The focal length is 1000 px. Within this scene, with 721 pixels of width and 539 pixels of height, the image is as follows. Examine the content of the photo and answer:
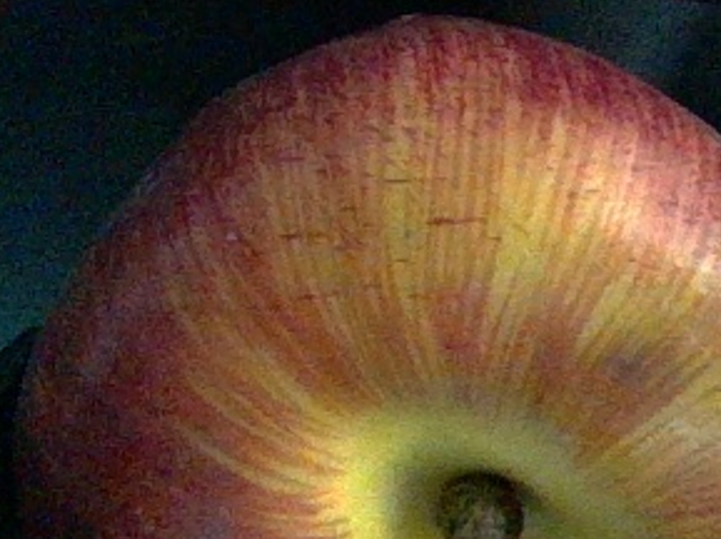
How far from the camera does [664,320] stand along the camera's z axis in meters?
0.069

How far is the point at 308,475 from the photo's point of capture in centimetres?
7.2

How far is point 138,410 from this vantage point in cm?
7.2

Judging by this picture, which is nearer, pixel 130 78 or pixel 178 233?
pixel 178 233

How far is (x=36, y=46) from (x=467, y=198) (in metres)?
0.078

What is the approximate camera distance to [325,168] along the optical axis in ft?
0.225

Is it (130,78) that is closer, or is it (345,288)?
(345,288)

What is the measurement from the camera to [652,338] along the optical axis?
69mm

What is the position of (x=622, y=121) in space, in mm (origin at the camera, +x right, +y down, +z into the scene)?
(19, -11, 71)

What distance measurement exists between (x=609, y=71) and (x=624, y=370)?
24mm

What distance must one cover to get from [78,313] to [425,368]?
0.089 feet

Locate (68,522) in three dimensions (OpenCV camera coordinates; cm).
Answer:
(-2.2, 1.9, 7.7)

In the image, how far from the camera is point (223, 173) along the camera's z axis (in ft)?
0.234

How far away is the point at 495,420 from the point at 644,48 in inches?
2.61

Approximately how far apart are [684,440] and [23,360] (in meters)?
0.056

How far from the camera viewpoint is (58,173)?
127mm

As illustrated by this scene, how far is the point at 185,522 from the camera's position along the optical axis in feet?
0.237

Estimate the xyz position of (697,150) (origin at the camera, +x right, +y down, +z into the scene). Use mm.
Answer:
(25, -9, 73)

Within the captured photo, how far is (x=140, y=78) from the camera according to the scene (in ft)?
0.407
